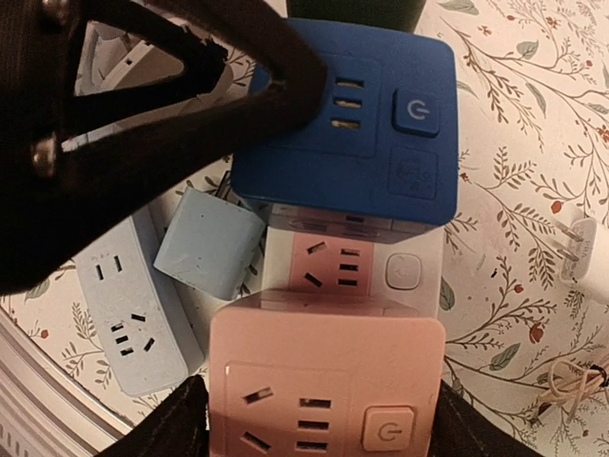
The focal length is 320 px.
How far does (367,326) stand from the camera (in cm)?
7.3

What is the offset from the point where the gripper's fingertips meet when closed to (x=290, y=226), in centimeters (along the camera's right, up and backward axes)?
(-0.7, 5.2, -2.2)

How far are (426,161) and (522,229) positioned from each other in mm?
131

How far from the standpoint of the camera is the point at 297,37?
6.2 centimetres

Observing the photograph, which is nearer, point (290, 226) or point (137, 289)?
point (290, 226)

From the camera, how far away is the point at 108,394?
0.15 meters

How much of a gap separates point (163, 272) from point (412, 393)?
12.6 centimetres

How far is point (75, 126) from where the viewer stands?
9.4 centimetres

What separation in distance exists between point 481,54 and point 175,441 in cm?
25.6

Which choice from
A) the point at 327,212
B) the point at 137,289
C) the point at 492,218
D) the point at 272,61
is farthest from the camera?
the point at 492,218

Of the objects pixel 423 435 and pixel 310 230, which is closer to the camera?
pixel 423 435

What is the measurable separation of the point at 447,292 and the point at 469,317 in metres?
0.02

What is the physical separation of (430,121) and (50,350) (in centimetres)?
24.4

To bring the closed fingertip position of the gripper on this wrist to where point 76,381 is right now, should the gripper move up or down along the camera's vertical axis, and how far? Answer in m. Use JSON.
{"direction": "down", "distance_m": 0.047}

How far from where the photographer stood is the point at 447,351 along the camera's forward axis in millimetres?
155

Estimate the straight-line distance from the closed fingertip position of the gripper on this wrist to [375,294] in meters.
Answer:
0.05

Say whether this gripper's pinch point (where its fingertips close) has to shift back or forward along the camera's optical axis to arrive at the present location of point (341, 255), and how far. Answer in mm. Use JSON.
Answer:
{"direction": "forward", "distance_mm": 40}

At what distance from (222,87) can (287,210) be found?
0.12 meters

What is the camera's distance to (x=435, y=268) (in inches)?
5.21

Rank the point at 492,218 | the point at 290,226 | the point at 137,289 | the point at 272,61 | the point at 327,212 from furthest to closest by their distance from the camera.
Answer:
the point at 492,218, the point at 137,289, the point at 290,226, the point at 327,212, the point at 272,61

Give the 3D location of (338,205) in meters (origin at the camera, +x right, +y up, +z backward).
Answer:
(0.008, 0.005, -0.077)

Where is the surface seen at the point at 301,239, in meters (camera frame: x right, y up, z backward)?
(-0.002, -0.005, -0.135)

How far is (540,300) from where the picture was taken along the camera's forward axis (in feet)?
0.52

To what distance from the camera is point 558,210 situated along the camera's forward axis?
16.3cm

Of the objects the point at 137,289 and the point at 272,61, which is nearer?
the point at 272,61

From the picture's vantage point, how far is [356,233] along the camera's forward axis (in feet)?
0.36

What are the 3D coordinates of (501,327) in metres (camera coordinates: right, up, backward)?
(0.112, -0.057, -0.156)
